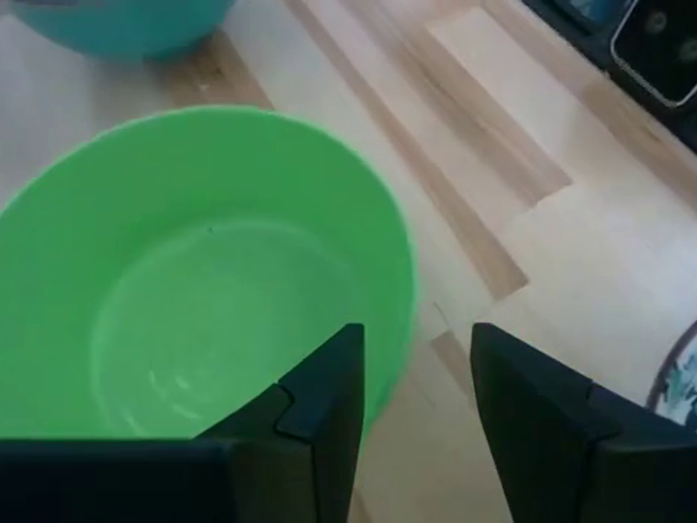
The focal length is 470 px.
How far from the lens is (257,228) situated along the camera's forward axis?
176 millimetres

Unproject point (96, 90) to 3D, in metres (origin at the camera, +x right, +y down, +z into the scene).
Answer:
(-0.114, -0.078, 0.221)

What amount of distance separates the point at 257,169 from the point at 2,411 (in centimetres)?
9.5

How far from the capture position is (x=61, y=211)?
0.14 m

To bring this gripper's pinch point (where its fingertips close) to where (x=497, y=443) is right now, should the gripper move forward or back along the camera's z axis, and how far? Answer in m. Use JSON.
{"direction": "back", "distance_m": 0.021}

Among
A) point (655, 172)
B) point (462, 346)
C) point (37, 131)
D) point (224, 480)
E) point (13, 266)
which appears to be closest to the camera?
point (224, 480)

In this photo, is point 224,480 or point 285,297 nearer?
point 224,480

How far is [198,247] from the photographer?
0.573ft

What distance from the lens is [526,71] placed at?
8.39 inches

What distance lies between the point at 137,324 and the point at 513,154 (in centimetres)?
15.7

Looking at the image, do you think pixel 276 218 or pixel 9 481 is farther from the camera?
pixel 276 218

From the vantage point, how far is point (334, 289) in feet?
0.54

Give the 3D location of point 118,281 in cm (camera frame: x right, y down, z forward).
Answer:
(-7.7, 0.7, 16.2)

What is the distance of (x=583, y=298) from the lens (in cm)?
16.1

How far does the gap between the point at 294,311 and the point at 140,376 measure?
5.3 cm

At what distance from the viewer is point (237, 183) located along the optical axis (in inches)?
6.45

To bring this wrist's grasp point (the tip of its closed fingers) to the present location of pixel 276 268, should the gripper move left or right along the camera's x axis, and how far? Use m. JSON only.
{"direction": "left", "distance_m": 0.042}

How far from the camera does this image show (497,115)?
0.20m

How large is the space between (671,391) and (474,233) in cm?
9.2

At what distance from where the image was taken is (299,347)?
15.6cm

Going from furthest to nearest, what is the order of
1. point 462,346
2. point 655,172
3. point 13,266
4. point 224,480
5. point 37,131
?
point 37,131
point 655,172
point 462,346
point 13,266
point 224,480

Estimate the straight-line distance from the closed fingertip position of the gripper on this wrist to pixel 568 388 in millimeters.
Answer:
41

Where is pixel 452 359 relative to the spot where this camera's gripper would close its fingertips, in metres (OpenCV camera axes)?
(0.018, 0.012, 0.046)

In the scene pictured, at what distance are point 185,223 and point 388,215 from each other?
78 mm

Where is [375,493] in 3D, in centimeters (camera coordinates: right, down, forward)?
(0.8, 6.8, 13.7)

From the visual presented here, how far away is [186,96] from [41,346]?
12.8cm

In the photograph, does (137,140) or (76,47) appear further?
(76,47)
